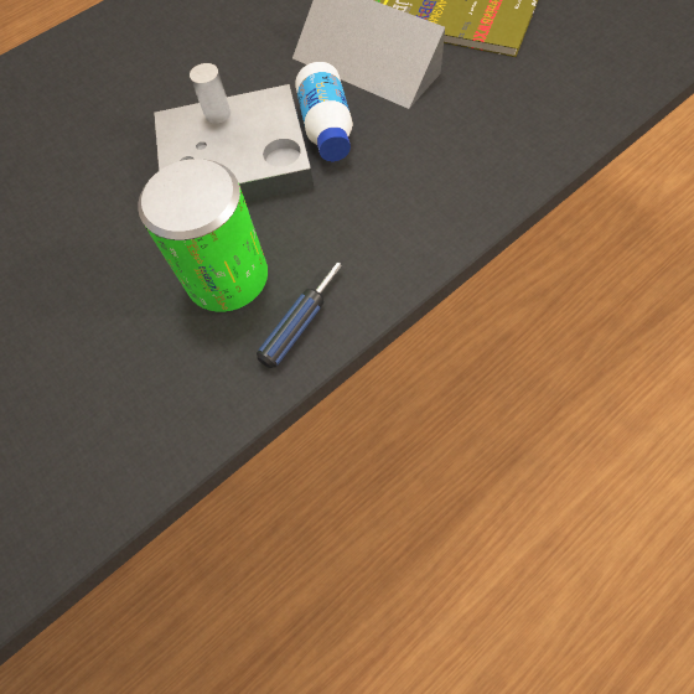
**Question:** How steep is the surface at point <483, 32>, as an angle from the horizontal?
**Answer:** Approx. 0°.

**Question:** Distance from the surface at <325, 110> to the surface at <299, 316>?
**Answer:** Approx. 20.7 centimeters.

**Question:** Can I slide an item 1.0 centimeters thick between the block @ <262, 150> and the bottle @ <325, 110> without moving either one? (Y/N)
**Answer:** N.

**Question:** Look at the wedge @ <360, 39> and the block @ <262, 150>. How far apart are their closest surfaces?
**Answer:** Approx. 5.8 centimeters.

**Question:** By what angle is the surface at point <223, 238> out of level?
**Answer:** Approx. 90°.

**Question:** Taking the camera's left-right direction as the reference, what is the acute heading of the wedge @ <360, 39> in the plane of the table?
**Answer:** Approx. 35°.

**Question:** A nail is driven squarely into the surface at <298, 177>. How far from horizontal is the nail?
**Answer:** Approx. 1°.

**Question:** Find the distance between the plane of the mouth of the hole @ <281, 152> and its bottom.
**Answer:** Approx. 1.1 centimeters.

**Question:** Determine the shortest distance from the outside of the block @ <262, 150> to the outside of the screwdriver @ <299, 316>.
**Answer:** Approx. 9.8 centimeters.

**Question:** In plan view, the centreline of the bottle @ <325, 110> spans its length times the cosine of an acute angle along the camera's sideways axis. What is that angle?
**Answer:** Approx. 79°.

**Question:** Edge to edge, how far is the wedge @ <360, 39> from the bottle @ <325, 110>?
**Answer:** Approx. 2.7 centimeters.

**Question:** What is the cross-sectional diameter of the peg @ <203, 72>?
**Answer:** Approx. 2.7 centimeters.

